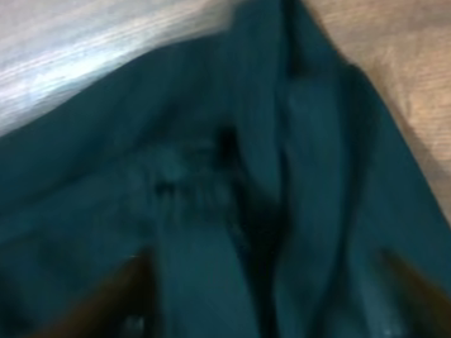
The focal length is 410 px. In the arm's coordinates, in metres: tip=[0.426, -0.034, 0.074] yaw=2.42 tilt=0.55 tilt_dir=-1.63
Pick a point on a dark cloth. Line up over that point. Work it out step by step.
Dark cloth: at (223, 158)
Where the gripper would land: (339, 200)
Offset right in the picture ≈ -0.055 m
Offset up in the picture ≈ 0.014 m
Picture right, in the arm's axes = (cos(yaw), sin(yaw)) = (cos(2.42), sin(2.42)) = (-0.751, 0.661)
Picture up, in the arm's axes = (-sin(yaw), cos(yaw)) = (-0.661, -0.751)
Move = offset right × picture right + offset up × picture up = -0.055 × (-0.751, 0.661) + 0.014 × (-0.661, -0.751) = (0.032, -0.047) m
Goal = tip + move = (0.426, -0.034) + (0.032, -0.047) = (0.458, -0.081) m
Distance to move = √(0.032² + (-0.047)²) = 0.057 m
Already lined up (within 0.02 m)? 0.057 ≥ 0.02, so no
